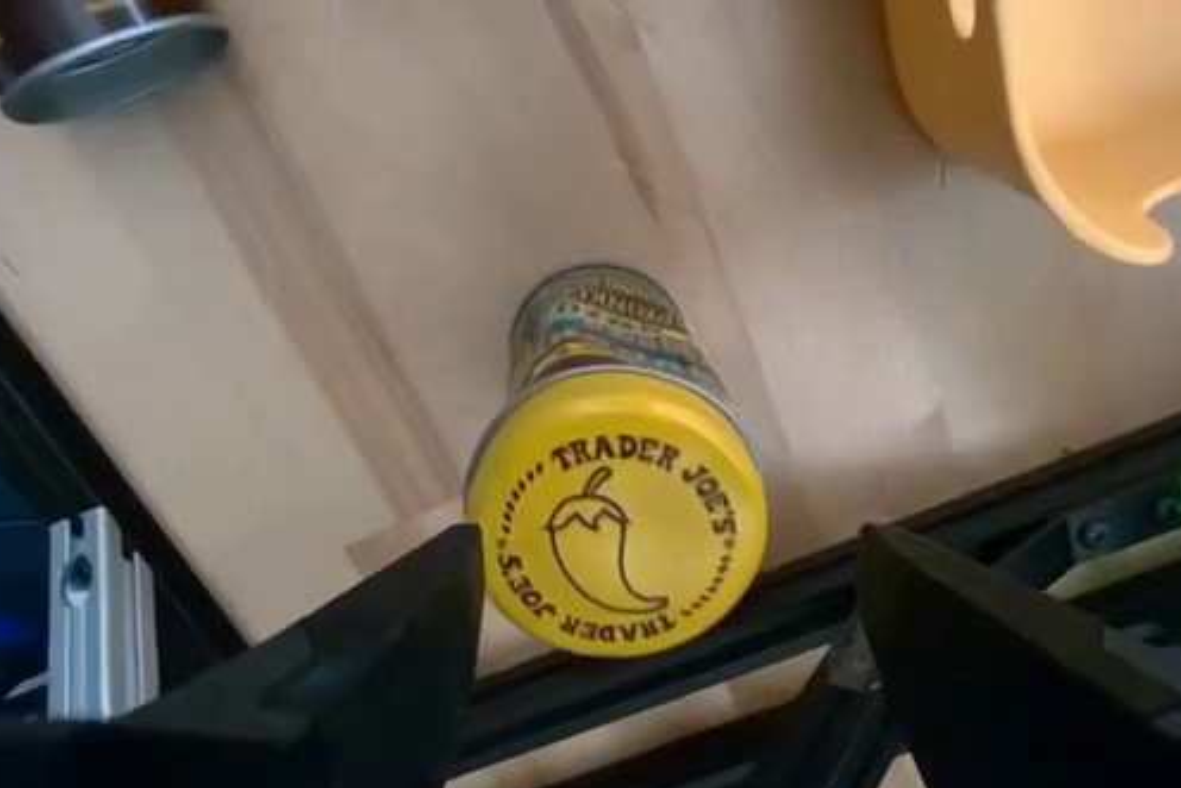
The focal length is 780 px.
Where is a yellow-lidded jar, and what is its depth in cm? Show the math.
Location: (615, 515)
Edge pixels: (465, 514), (734, 416)
Span in pixels = √((734 - 465)² + (514 - 416)²) = 286 px
True span ≈ 4.3 cm
Depth = focal length × true span / span in pixels = 780 × 4.3 / 286 = 11.7 cm
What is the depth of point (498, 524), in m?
0.12
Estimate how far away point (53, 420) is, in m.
0.22
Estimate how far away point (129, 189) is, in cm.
20.1
